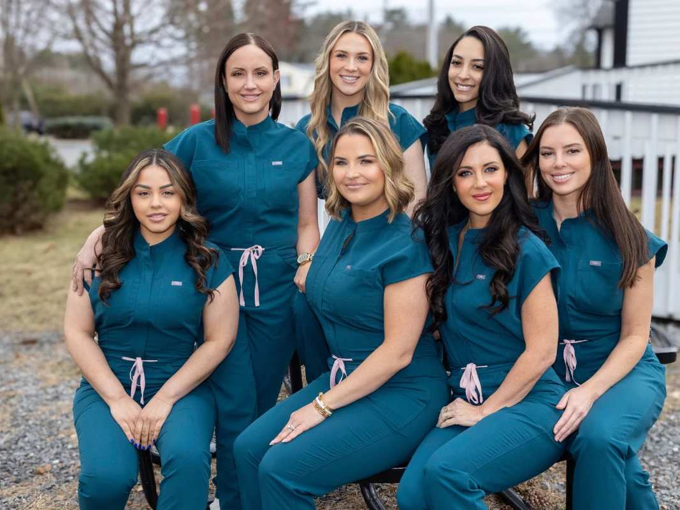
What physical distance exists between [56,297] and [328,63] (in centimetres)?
550

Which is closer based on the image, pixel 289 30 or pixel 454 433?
pixel 454 433

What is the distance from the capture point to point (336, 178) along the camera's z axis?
2662 millimetres

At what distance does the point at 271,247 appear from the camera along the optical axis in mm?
3092

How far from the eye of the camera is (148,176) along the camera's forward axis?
280 cm

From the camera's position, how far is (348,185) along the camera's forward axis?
2623 mm

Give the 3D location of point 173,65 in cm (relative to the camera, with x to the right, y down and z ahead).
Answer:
(-464, -529, 2128)

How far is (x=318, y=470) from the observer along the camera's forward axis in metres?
2.41

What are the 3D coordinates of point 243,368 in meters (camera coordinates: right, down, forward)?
(-0.38, 0.44, 2.96)

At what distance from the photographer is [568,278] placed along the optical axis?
266cm

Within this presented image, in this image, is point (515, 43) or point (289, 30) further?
point (515, 43)

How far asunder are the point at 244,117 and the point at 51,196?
8321mm

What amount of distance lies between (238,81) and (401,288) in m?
1.12

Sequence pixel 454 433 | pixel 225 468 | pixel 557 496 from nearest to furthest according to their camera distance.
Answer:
pixel 454 433 → pixel 225 468 → pixel 557 496

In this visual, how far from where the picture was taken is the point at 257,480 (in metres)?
2.54

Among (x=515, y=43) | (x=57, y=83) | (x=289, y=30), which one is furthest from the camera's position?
(x=515, y=43)

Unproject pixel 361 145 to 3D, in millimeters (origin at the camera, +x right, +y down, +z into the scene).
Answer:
(75, -377, 2626)

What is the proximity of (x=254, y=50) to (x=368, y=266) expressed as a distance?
1.05 m

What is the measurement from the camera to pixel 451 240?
2.65 m

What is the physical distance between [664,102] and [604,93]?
3.49ft

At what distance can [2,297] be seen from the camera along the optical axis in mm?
7828

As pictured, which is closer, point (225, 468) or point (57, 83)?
point (225, 468)

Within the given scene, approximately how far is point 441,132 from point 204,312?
55.4 inches
